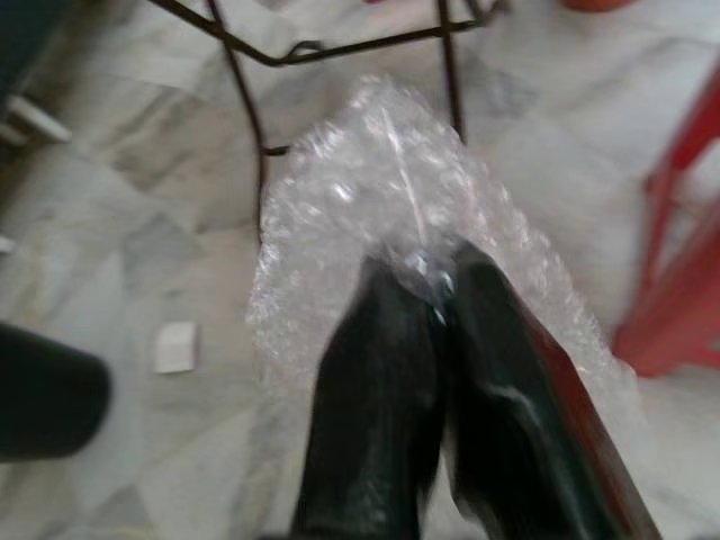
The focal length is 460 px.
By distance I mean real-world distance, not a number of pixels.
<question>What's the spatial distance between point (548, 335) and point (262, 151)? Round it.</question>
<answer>83 cm.</answer>
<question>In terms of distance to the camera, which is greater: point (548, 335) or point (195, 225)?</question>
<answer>Point (195, 225).</answer>
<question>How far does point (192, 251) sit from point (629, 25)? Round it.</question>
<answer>100 cm.</answer>
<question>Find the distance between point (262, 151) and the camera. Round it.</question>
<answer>84 cm.</answer>
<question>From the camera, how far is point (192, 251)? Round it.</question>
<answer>103 cm.</answer>
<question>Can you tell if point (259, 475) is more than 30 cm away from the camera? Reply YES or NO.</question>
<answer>YES.</answer>
